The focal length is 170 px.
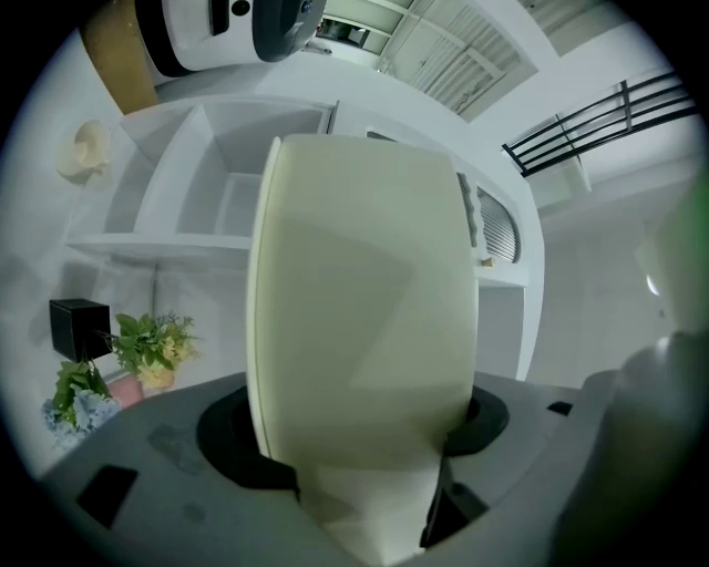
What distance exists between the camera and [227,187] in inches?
13.62

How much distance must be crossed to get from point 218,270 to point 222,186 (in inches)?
8.95

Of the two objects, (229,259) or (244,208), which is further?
(244,208)

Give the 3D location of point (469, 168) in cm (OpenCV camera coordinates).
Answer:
(26.7, -27.4, 31.0)

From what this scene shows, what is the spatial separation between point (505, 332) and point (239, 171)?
931 mm

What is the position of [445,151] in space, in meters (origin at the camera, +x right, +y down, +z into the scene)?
(0.194, -0.290, 0.285)

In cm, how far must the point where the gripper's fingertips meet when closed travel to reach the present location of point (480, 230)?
34.4

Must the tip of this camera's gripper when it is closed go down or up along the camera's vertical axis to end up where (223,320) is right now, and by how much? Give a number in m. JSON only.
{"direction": "down", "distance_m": 0.036}

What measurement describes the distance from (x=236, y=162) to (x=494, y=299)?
87.2 cm

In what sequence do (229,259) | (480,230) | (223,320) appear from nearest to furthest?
(229,259) → (480,230) → (223,320)

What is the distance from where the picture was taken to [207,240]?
15.0cm

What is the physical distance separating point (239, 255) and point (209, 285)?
0.764ft

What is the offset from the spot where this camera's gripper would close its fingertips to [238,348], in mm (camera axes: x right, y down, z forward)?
(-295, 105, 230)

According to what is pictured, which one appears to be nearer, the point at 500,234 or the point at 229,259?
the point at 229,259

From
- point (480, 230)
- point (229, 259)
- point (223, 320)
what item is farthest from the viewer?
point (223, 320)

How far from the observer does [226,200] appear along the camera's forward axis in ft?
1.14

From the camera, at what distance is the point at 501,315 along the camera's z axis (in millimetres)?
458

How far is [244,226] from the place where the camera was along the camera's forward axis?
0.36m

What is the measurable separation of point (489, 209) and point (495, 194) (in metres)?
0.09

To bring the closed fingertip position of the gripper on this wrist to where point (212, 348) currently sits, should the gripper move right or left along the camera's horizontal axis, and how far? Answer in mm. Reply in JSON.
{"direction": "left", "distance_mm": 360}

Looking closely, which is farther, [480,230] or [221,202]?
[221,202]

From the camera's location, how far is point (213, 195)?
0.32 meters

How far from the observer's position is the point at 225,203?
0.35m

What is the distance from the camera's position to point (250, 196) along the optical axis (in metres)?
0.37

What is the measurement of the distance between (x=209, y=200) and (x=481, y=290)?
881 mm

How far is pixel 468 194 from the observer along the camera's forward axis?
0.970ft

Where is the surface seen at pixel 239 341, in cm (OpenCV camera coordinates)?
(-28.3, 14.1, 34.3)
